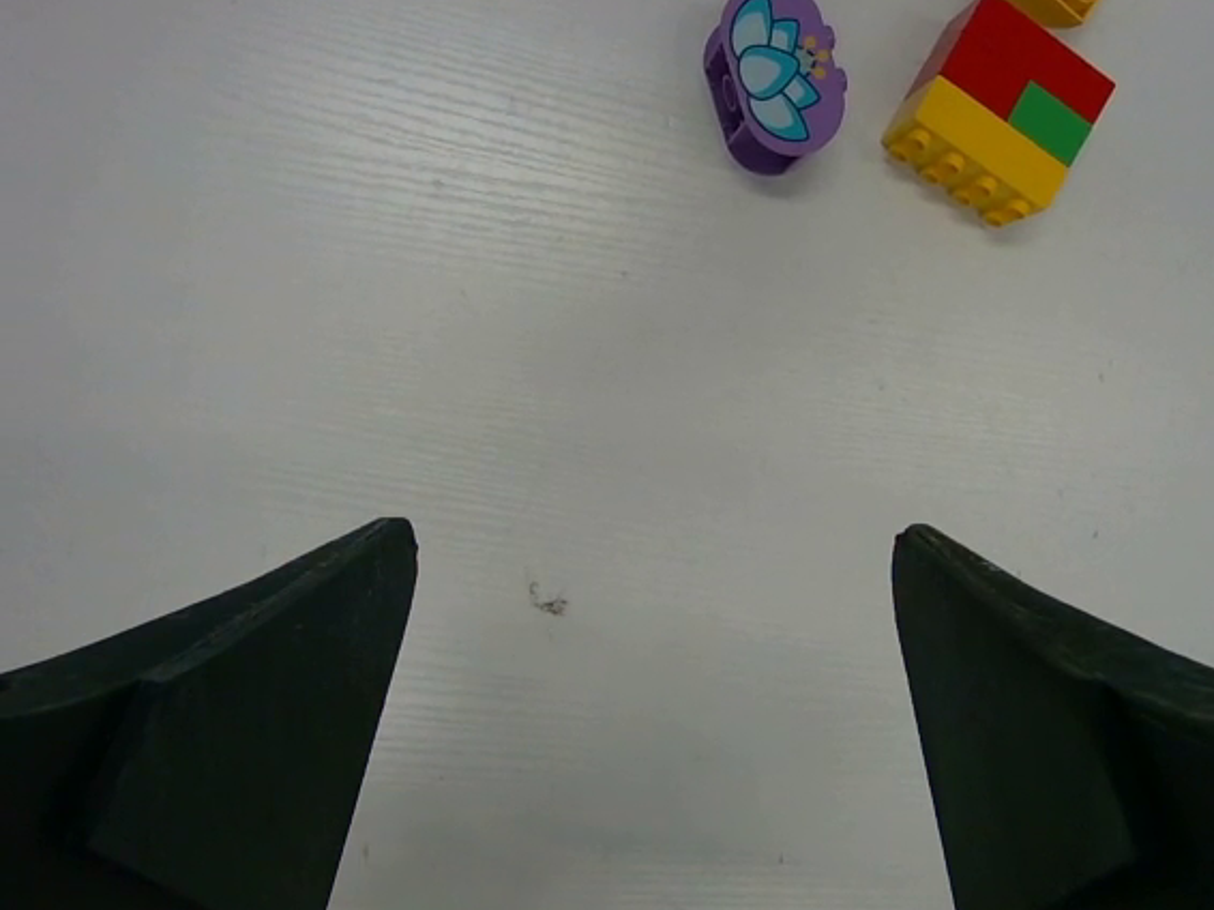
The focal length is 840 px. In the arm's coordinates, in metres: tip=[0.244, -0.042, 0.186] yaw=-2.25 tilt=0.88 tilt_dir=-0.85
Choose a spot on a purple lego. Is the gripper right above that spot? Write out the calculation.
Purple lego: pixel (779, 86)
Spot straight below the gripper: (573, 479)
Error right in the image ≈ 0.068 m
Error up in the image ≈ 0.140 m
Image right, in the arm's axes = (cos(yaw), sin(yaw)) = (cos(-2.25), sin(-2.25)) = (-0.628, -0.778)
Image up, in the arm's axes = (-sin(yaw), cos(yaw)) = (0.778, -0.628)
Move = error right · image right + error up · image up = 0.068 · (-0.628, -0.778) + 0.140 · (0.778, -0.628) = (0.066, -0.141) m
New position = tip + move = (0.244, -0.042) + (0.066, -0.141) = (0.310, -0.183) m
Length of the move = √(0.066² + (-0.141)²) = 0.156 m
Lined up (within 0.02 m)? 0.156 ≥ 0.02, so no
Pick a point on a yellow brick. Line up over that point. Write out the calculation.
Yellow brick: pixel (959, 147)
Spot straight below the gripper: (573, 479)
Error right in the image ≈ 0.138 m
Error up in the image ≈ 0.125 m
Image right, in the arm's axes = (cos(yaw), sin(yaw)) = (cos(-2.25), sin(-2.25)) = (-0.628, -0.778)
Image up, in the arm's axes = (-sin(yaw), cos(yaw)) = (0.778, -0.628)
Move = error right · image right + error up · image up = 0.138 · (-0.628, -0.778) + 0.125 · (0.778, -0.628) = (0.011, -0.186) m
New position = tip + move = (0.244, -0.042) + (0.011, -0.186) = (0.255, -0.228) m
Length of the move = √(0.011² + (-0.186)²) = 0.186 m
Already lined up (within 0.02 m)? 0.186 ≥ 0.02, so no
